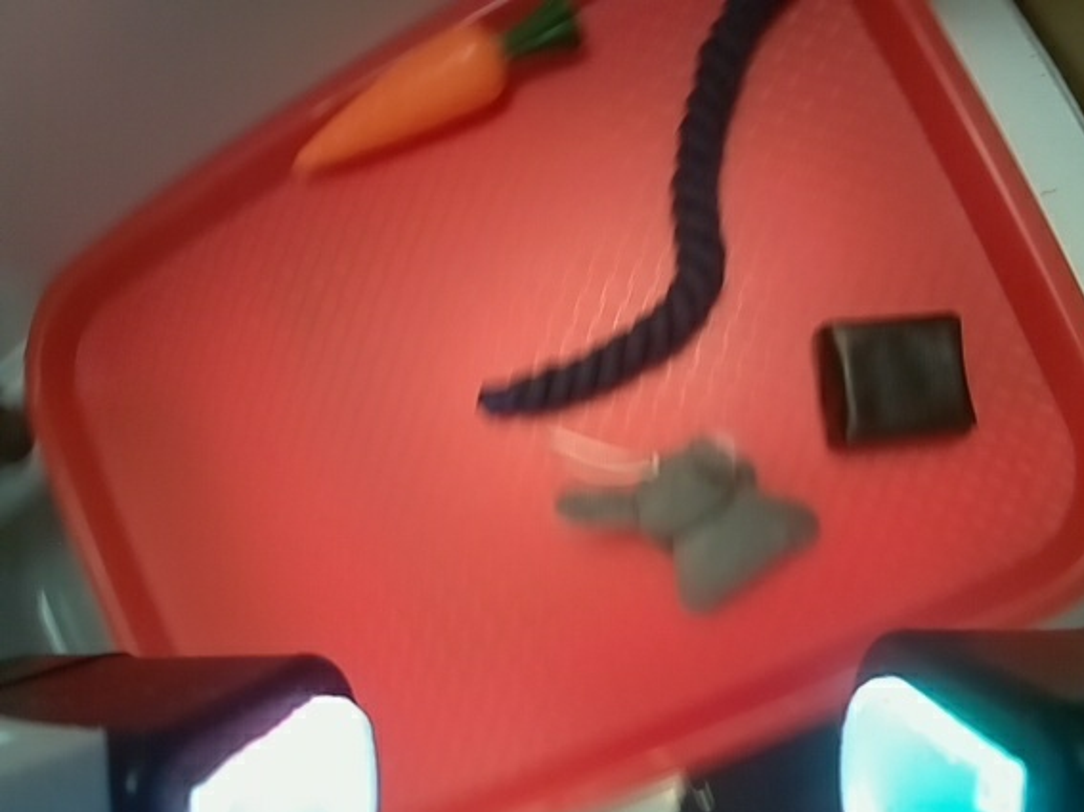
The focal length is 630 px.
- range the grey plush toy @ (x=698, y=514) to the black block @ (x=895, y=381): 8 centimetres
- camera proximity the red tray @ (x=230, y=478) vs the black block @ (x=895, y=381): the black block
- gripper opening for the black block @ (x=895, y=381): 5 centimetres
